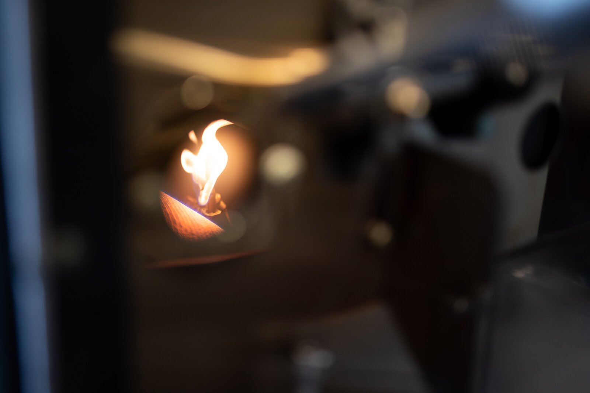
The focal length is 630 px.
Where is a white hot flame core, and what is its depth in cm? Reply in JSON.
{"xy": [206, 160], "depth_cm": 19.3}
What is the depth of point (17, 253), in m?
0.22
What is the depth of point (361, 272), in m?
0.22
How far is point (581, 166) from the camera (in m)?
0.15
